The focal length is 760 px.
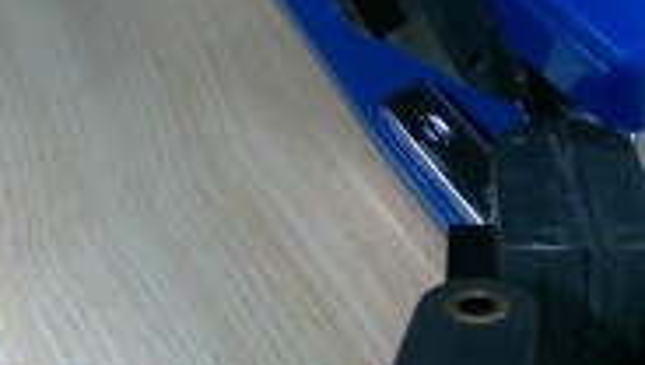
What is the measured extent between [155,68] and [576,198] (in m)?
0.119

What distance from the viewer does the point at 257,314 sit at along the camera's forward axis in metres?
0.136

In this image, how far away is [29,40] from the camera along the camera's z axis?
18.5cm

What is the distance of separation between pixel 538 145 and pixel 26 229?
0.360ft

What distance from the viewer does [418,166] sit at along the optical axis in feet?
0.416

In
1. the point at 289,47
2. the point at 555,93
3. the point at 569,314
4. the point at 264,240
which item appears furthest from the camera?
the point at 289,47

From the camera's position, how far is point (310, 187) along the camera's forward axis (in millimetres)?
145

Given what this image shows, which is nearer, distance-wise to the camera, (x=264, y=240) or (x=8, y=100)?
(x=264, y=240)

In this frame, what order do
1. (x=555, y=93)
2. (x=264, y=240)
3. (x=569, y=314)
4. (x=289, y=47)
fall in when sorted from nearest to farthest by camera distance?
(x=569, y=314) → (x=555, y=93) → (x=264, y=240) → (x=289, y=47)

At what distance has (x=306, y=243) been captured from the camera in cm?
13.9

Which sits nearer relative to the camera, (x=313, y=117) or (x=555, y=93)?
(x=555, y=93)

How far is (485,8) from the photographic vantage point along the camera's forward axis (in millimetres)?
95

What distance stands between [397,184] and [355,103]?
16 millimetres

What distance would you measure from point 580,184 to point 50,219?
0.375 ft

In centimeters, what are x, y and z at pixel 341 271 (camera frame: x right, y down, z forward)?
(0.4, 1.5, 13.5)

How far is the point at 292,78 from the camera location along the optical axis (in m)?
0.159

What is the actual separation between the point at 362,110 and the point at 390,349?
4.1cm

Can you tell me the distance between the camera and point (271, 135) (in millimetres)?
154

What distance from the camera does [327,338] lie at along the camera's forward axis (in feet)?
0.425

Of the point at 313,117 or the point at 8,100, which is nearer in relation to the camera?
the point at 313,117

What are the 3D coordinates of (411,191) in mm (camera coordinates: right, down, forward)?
(16, 2, 133)

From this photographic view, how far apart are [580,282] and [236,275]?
3.44 inches

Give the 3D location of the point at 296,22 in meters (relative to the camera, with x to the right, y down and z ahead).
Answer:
(-0.005, -0.032, 0.155)
